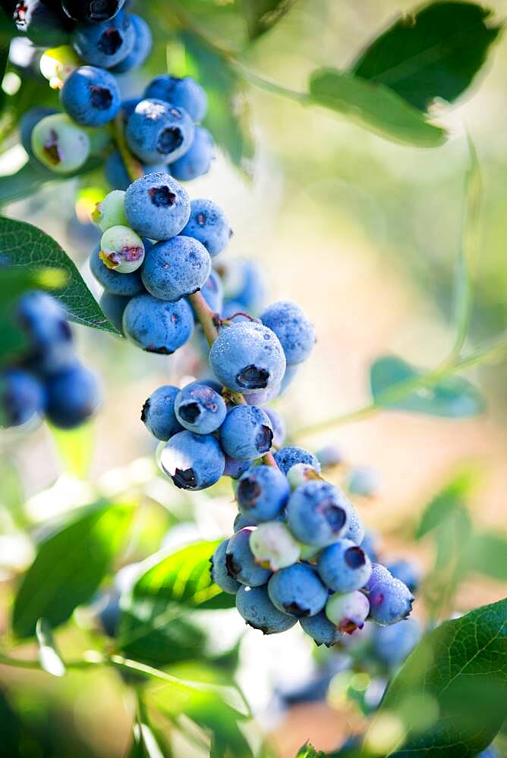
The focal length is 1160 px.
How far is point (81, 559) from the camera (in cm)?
29.5
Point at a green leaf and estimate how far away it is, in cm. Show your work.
Position in the image: (374, 108)
Edges: (310, 77), (444, 141)
Size in pixels = sqrt((444 - 310)**2 + (141 - 77)**2) = 148 px
Actual size ~ 3.3 cm
Distance from the camera = focal length * actual size / size in pixels = 1160 * 3.3 / 148 = 25.9 cm
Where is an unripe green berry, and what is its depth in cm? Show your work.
Position in the image: (60, 143)
Edges: (39, 121), (80, 166)
Size in pixels = sqrt((80 - 39)**2 + (166 - 121)**2) = 61 px
Actual size ~ 1.3 cm
Distance from the camera = focal length * actual size / size in pixels = 1160 * 1.3 / 61 = 24.7 cm
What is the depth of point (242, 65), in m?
0.30
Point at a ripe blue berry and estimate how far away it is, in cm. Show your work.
Position in the image: (247, 357)
Edges: (211, 348), (284, 368)
Size in pixels = sqrt((284 - 211)**2 + (368 - 348)**2) = 76 px
Actual size ~ 1.5 cm
Distance from the camera = focal length * actual size / size in pixels = 1160 * 1.5 / 76 = 22.9 cm
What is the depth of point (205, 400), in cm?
22.1
